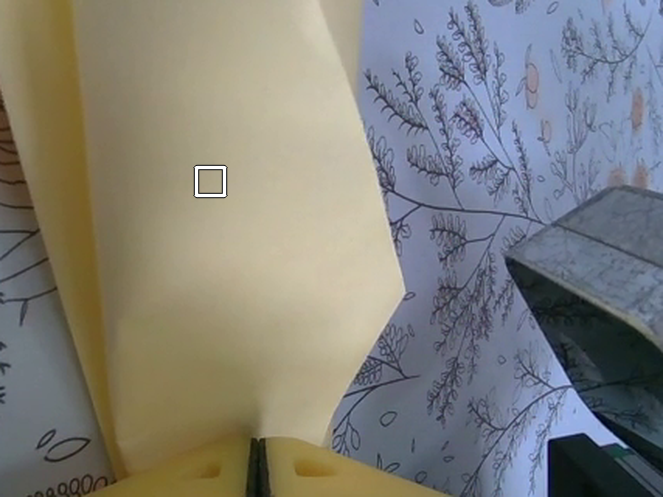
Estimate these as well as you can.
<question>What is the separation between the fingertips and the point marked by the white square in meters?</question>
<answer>0.045 meters.</answer>
